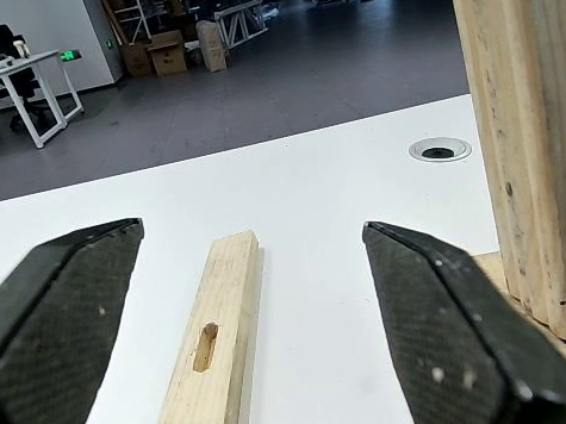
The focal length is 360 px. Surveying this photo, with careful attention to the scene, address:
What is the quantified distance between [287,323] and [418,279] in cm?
17.5

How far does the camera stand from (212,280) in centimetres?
24.5

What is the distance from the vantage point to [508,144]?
0.147 metres

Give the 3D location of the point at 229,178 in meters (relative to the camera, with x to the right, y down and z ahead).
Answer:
(-0.064, -0.040, 0.421)

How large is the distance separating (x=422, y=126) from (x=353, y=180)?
14.3cm

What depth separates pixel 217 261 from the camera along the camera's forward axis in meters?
0.262

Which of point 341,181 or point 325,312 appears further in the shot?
point 341,181

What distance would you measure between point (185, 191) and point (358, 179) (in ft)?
0.633

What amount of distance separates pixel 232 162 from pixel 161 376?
0.949 feet

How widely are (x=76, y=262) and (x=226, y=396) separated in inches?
5.23

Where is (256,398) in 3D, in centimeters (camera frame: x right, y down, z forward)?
(-1.4, 10.1, 19.4)

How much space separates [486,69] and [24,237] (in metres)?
0.441

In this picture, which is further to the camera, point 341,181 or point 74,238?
point 341,181

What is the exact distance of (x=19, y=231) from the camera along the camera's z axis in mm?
393

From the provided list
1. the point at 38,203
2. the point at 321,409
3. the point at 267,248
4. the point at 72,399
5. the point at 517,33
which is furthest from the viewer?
the point at 38,203

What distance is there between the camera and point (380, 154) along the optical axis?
1.344ft

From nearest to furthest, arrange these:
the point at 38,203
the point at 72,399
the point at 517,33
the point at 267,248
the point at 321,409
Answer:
the point at 72,399 → the point at 517,33 → the point at 321,409 → the point at 267,248 → the point at 38,203

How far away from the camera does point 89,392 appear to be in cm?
6.8

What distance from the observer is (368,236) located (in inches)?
3.73

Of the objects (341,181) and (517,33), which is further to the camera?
(341,181)

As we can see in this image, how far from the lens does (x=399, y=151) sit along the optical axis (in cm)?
40.5

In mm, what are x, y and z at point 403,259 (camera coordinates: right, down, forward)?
(25, 10, 77)

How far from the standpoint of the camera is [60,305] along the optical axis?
6.0 cm
